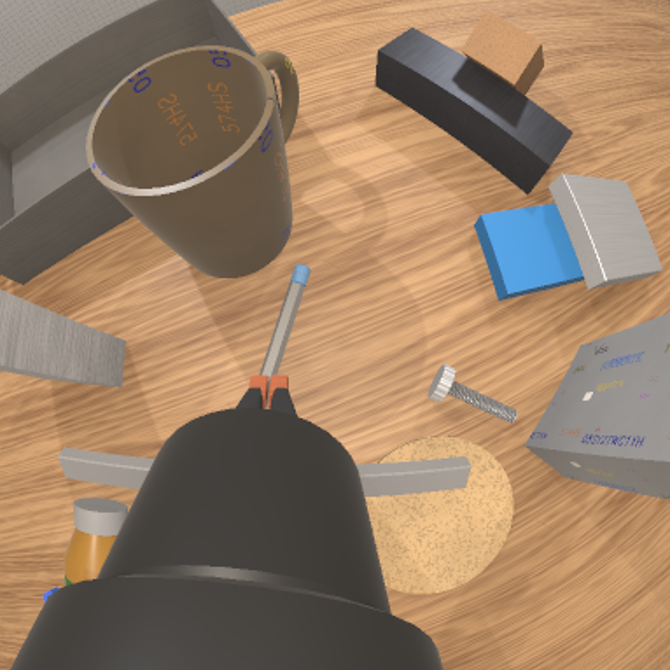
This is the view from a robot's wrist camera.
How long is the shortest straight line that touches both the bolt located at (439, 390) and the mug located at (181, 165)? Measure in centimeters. around 10.8 centimetres
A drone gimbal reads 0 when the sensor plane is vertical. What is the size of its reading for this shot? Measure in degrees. around 79 deg
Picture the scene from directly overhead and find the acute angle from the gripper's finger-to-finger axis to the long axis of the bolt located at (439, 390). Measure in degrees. around 27 deg
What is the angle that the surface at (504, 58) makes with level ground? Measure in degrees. around 47 deg
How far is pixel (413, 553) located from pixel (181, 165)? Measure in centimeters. around 24.9 centimetres
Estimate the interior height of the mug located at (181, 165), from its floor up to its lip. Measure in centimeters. around 9.9 centimetres
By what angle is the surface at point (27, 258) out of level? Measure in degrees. around 90 deg
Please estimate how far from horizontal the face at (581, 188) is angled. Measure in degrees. around 14 deg
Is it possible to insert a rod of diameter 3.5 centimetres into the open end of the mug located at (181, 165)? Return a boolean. true
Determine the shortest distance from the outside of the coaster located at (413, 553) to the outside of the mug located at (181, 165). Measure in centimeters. around 12.2 centimetres
